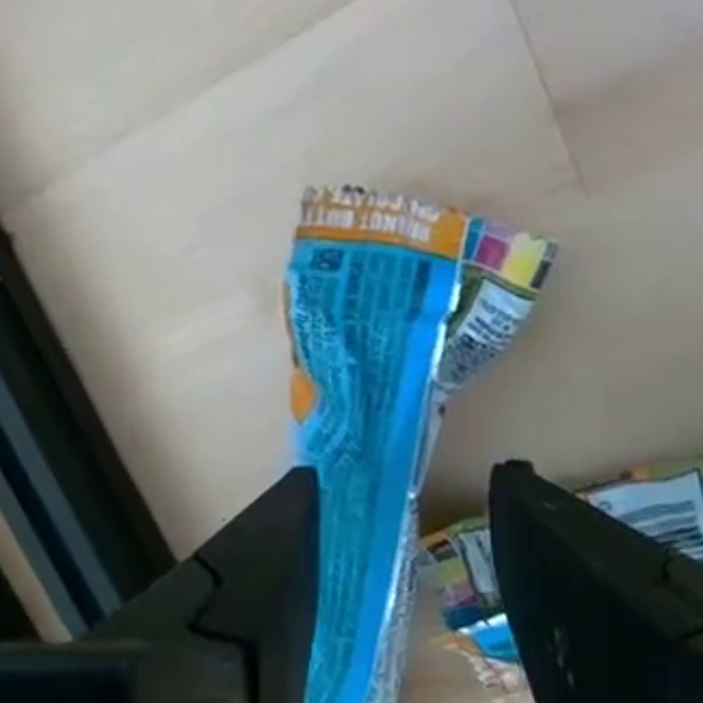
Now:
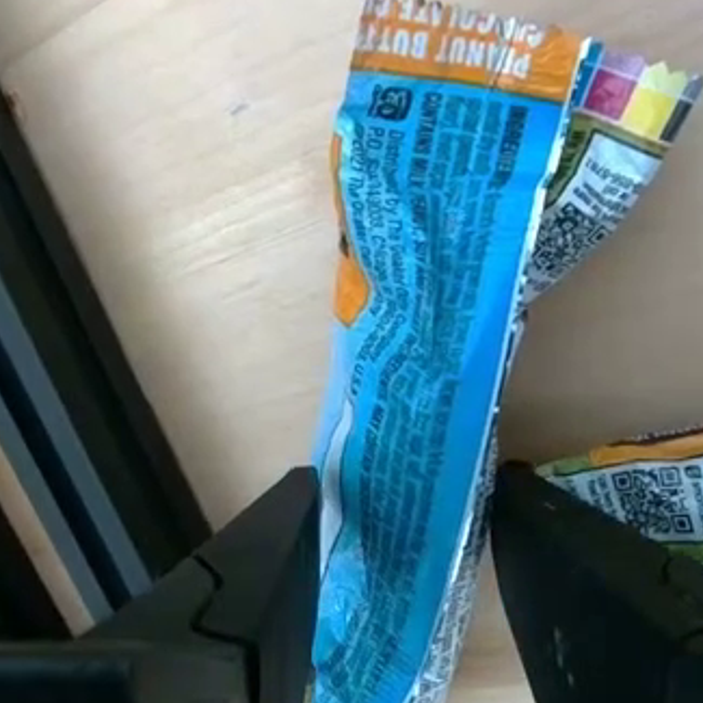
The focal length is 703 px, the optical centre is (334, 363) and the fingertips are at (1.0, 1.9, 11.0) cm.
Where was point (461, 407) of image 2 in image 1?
[386, 490]
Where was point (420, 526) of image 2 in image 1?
[359, 584]
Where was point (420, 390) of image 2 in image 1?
[355, 478]
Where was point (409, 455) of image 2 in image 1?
[348, 527]
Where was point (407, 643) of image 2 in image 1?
[353, 679]
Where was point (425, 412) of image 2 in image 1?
[358, 495]
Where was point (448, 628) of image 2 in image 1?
[387, 665]
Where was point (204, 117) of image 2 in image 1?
[170, 255]
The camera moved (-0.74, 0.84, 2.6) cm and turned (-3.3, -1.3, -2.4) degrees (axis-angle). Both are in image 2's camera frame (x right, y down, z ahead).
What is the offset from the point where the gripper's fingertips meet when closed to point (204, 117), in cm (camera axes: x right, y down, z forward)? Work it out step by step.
Same point in image 1: (170, 255)
Lens distortion: small
With the camera's turn undone = (170, 255) rotated by (3.3, 1.3, 2.4) degrees = (191, 207)
Shift in y = 207 - 117 = 90 px
Pixels from centre = 207 - 363 = -156 px
Depth = (focal length * move down - pixels from centre * move ahead) / shift = (703 * 0.84 - (-156) * 2.6) / 90 = (590.52 - (-405.6)) / 90 = 996.12 / 90 = 11.1 cm
Right of the camera = (x - centre x) * depth / focal length = (204 - 334) * 11.1 / 703 = -2.1 cm
Down from the camera = (y - centre y) * depth / focal length = (117 - 363) * 11.1 / 703 = -3.9 cm
From the fingertips = (right, down, depth) - fingertips = (-2.1, -3.9, 11.1) - (1.0, 1.9, 11.0) = (-3.1, -5.8, 0.1) cm
Would closing now pinch that exact spot? no
